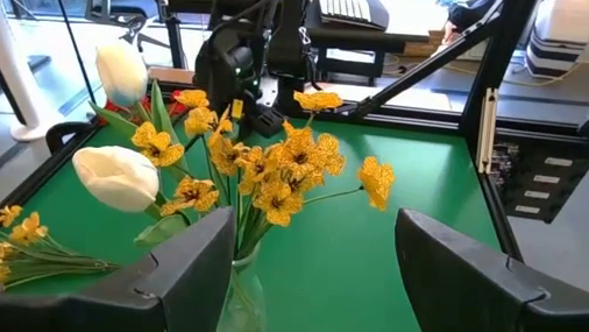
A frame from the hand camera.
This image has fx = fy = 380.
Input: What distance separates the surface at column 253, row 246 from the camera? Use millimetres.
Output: 329 millimetres
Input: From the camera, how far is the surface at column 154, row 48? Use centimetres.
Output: 339.2 centimetres
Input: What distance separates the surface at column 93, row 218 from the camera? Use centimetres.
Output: 55.9 centimetres
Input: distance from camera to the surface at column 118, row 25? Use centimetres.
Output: 305.4 centimetres
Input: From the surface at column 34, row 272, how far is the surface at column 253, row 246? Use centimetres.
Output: 33.9 centimetres
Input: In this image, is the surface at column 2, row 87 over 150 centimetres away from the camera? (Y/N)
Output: Y
